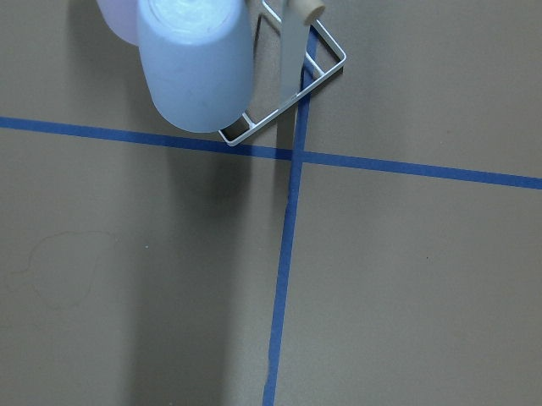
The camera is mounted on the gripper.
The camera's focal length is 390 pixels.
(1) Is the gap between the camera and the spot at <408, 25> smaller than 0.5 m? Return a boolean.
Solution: true
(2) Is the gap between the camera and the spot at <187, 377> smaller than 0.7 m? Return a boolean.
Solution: true
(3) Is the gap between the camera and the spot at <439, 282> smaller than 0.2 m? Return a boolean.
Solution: false
